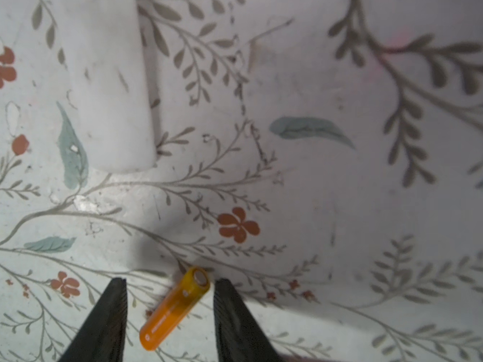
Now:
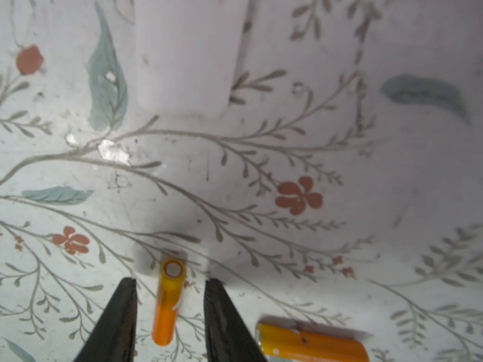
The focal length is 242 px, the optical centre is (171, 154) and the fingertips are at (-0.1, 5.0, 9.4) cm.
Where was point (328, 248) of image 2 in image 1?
[280, 273]
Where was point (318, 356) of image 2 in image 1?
out of view
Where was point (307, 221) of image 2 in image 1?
[252, 247]
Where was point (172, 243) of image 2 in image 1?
[145, 279]
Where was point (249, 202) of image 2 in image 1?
[199, 235]
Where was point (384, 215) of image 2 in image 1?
[318, 235]
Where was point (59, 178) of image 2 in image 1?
[49, 230]
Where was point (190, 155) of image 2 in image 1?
[141, 200]
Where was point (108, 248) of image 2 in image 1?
[94, 289]
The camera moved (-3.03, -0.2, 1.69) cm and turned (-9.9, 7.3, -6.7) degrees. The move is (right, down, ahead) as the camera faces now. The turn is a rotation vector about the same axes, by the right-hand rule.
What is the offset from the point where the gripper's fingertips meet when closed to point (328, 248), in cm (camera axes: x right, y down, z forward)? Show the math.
Same point in image 1: (280, 273)
Lens distortion: small
Corrected for the turn = (280, 273) rotated by (9.9, -7.3, 6.7) degrees = (228, 230)
Parallax in x = 228 - 328 = -100 px
Pixels from centre = 228 - 171 = 57 px
Depth = (focal length * move right - pixels from centre * move ahead) / parallax = (242 * (-3.03) - 57 * 1.69) / (-100) = (-733.26 - 96.33) / (-100) = -829.59 / (-100) = 8.3 cm
Right of the camera: about 5.4 cm
Down from the camera: about 3.0 cm
From the fingertips = (right, down, depth) - fingertips = (5.4, 3.0, 8.3) - (-0.1, 5.0, 9.4) = (5.5, -2.0, -1.1) cm
Between the fingers? no
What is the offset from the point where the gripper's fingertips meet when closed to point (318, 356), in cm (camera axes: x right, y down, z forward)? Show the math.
Same point in image 1: out of view, so can't triangulate
Depth by eye: about 9.8 cm
Right of the camera: about 6.0 cm
Down from the camera: about 7.7 cm
From the fingertips = (right, down, depth) - fingertips = (6.0, 7.7, 9.8) - (-0.1, 5.0, 9.4) = (6.1, 2.7, 0.4) cm
Between the fingers? no
